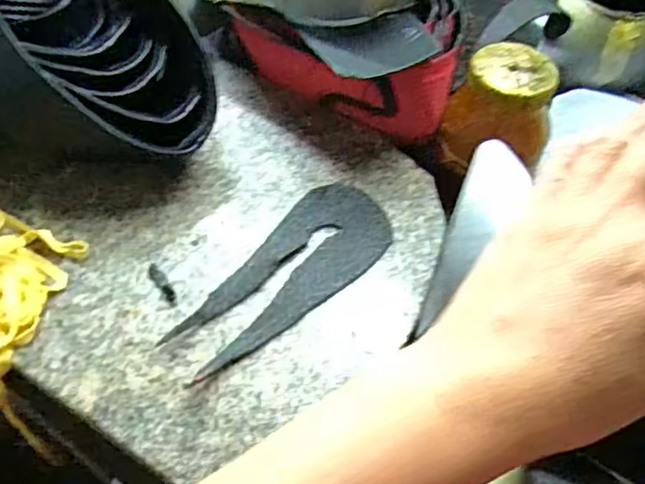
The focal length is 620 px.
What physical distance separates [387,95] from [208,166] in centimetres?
13.3

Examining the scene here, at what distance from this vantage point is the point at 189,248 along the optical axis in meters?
0.38

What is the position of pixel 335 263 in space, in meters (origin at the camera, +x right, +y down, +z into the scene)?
(0.008, 0.013, 0.377)

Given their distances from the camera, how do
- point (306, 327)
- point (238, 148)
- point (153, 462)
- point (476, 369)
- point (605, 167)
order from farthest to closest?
point (238, 148) > point (306, 327) > point (153, 462) > point (605, 167) > point (476, 369)

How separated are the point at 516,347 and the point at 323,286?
182 millimetres

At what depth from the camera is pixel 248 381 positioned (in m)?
0.33

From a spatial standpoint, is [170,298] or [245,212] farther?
[245,212]

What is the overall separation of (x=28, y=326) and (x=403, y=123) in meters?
0.27

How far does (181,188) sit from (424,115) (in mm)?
173

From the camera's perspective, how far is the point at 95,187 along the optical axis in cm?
40.7

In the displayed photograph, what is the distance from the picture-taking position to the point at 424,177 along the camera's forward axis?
42.8 cm

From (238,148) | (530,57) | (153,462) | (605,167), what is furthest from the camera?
(238,148)

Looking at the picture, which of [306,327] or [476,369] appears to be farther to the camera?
[306,327]

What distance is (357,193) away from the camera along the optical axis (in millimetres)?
414

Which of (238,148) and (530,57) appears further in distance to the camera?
(238,148)

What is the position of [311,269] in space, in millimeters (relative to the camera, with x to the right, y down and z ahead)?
(-7, 17, 373)

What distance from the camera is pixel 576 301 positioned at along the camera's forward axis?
19.7cm

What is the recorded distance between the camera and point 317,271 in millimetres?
373

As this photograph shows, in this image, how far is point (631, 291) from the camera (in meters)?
0.19

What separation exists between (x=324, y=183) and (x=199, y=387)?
0.17m

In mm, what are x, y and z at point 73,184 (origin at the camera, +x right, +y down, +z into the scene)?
(-165, -38, 409)

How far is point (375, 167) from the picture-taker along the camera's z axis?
1.424 ft

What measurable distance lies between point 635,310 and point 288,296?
207mm
